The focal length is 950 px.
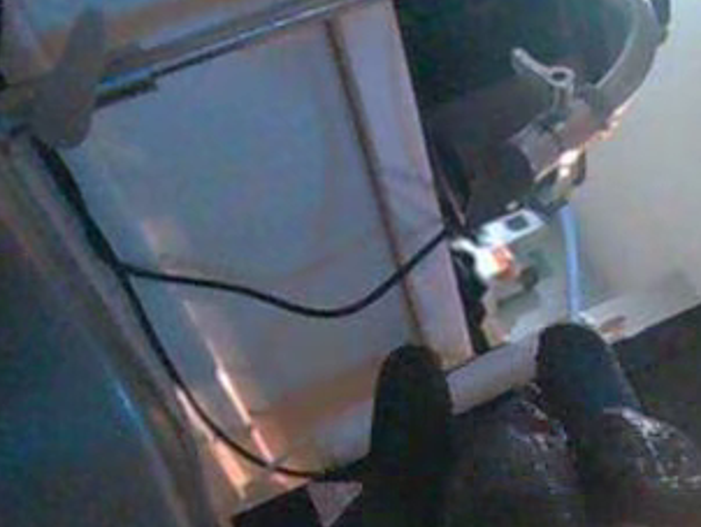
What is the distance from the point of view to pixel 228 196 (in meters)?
0.643

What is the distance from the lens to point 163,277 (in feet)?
2.165

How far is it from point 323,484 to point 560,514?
59.3 cm

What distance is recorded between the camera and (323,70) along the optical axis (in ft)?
1.969

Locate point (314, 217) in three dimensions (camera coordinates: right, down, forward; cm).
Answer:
(-2.4, -3.1, 67.2)

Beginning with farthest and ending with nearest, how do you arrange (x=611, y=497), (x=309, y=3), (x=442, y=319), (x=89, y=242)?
(x=442, y=319), (x=89, y=242), (x=309, y=3), (x=611, y=497)

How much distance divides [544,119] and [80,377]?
1.025 feet

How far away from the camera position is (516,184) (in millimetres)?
401

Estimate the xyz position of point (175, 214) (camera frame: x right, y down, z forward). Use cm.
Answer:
(-11.3, -3.0, 64.1)

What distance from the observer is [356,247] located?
2.285 ft

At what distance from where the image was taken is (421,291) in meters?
0.729

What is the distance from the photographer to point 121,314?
613 mm

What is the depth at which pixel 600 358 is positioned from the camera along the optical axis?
11.2 centimetres

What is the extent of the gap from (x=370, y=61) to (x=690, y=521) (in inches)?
21.49

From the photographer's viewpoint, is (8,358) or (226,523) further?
(226,523)

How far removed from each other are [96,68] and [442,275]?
318 millimetres

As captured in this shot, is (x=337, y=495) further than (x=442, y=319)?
No

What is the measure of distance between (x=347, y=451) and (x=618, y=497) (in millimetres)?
609

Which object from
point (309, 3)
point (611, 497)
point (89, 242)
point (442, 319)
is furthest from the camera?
point (442, 319)

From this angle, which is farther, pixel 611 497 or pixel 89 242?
pixel 89 242

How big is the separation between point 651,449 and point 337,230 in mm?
610

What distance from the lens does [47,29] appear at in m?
0.533

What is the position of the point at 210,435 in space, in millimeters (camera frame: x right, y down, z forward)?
(-103, 129, 706)
